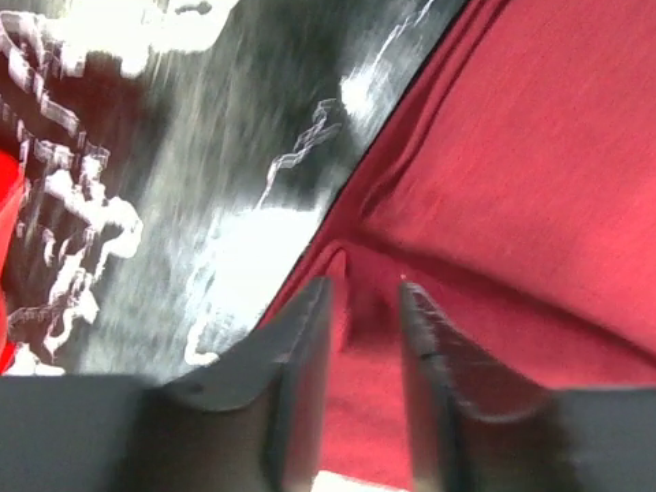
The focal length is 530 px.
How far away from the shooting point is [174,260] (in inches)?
6.91

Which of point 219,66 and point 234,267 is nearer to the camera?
point 219,66

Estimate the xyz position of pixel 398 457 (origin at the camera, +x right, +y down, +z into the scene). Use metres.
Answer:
(0.030, 0.089, 0.226)

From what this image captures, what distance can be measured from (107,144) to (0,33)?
0.036m

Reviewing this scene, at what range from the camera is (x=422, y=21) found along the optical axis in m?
0.147

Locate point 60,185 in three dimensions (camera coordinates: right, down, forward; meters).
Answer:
(-0.077, -0.018, 0.159)

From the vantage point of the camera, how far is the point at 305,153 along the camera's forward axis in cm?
16.3

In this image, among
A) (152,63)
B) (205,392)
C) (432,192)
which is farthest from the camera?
(432,192)

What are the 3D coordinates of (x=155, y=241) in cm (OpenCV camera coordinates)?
(-5.4, -0.2, 17.2)

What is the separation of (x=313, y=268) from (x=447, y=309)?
0.053 metres

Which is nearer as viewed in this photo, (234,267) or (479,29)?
(479,29)

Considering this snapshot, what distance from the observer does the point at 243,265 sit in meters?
0.180

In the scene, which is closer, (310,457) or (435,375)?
(435,375)

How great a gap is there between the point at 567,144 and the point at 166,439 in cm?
16.5

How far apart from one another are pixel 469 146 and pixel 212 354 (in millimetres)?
115

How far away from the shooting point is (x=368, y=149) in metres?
0.164

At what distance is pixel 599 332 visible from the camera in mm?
215

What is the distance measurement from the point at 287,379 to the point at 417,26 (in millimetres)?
110

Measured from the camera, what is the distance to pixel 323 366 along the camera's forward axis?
0.127m

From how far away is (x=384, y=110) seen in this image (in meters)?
0.159

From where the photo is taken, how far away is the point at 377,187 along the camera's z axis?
0.170 metres

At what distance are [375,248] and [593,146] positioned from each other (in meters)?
0.081

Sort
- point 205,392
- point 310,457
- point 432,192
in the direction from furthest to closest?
1. point 432,192
2. point 310,457
3. point 205,392
